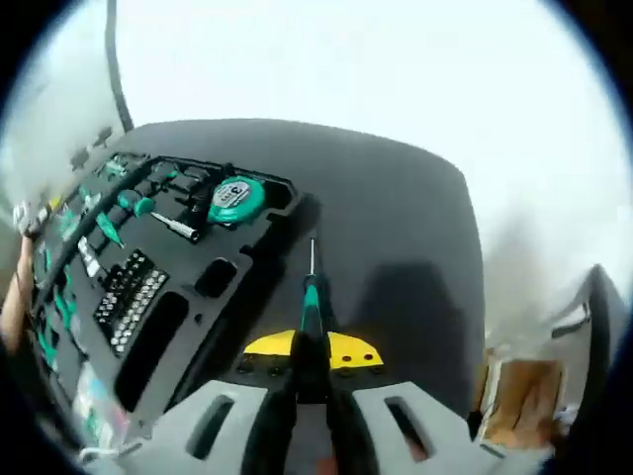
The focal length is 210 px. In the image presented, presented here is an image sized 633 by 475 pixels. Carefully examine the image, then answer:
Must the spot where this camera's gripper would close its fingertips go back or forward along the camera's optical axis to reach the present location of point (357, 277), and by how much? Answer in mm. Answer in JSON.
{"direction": "forward", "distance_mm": 25}

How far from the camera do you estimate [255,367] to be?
69 millimetres

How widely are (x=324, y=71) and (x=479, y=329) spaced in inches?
16.64

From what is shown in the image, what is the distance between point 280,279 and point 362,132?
0.323 m

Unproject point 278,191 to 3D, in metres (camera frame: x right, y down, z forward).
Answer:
(-0.032, -0.041, 0.184)

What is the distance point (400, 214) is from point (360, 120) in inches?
9.31

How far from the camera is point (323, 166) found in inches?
9.92

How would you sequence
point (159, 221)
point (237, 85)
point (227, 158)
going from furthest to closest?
1. point (237, 85)
2. point (227, 158)
3. point (159, 221)

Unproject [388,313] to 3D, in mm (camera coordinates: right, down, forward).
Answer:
(51, 53, 133)

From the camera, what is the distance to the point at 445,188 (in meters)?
0.238

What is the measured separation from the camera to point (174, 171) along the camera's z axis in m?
0.224

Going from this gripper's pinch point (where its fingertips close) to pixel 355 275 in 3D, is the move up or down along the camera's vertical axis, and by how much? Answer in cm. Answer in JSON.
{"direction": "up", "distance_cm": 2.7}

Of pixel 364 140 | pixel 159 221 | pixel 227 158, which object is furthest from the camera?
pixel 364 140

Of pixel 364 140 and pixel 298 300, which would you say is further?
pixel 364 140

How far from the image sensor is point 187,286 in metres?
0.120

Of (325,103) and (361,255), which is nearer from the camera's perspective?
(361,255)

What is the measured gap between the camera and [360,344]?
8.7 cm

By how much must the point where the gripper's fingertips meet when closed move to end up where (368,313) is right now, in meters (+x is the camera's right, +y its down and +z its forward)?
(0.026, -0.003, 0.006)

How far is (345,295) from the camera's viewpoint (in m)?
0.143

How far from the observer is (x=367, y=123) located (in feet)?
1.096

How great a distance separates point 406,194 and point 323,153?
0.127 meters

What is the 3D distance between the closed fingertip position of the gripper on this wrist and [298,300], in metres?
0.027

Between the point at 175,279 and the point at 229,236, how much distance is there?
54 millimetres

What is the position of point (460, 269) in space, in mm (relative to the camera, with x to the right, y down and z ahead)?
(136, 30, 159)

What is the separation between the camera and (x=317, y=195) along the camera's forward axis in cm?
21.4

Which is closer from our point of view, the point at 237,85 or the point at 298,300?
the point at 298,300

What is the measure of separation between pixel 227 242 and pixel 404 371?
0.499 ft
